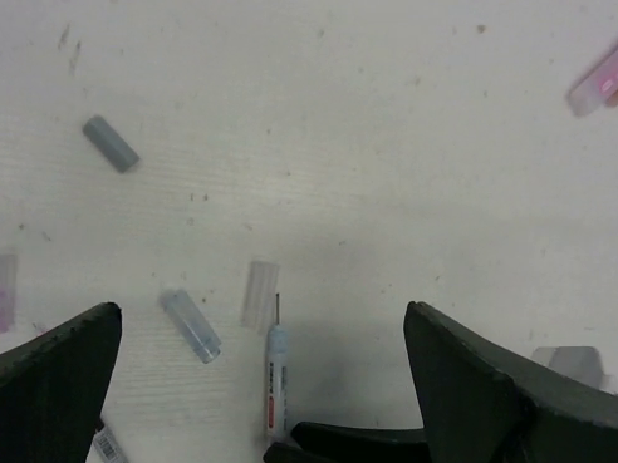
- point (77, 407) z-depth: 11.4 centimeters
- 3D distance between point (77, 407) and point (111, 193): 16.4 centimeters
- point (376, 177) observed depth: 32.0 centimeters
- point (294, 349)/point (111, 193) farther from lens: point (294, 349)
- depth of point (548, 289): 38.4 centimeters
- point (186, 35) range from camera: 27.1 centimeters
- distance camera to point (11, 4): 23.7 centimeters
